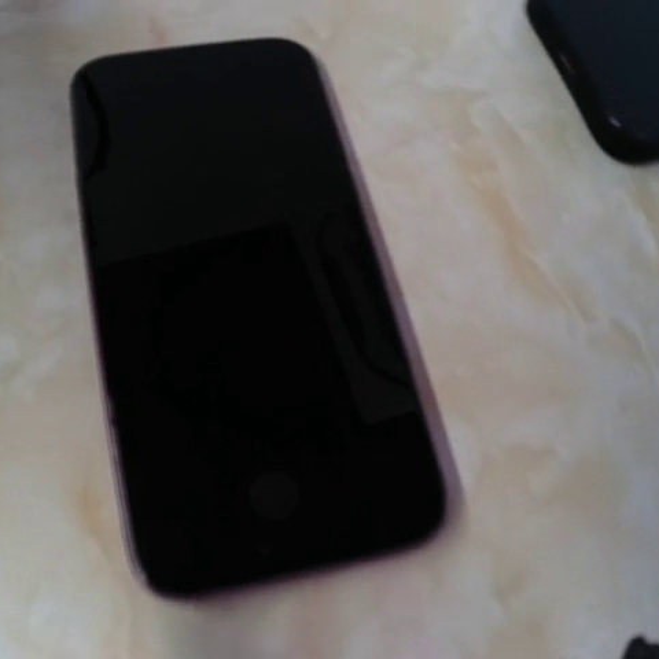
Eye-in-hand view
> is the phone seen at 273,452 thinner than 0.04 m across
No.
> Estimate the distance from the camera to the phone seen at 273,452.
0.152 m.
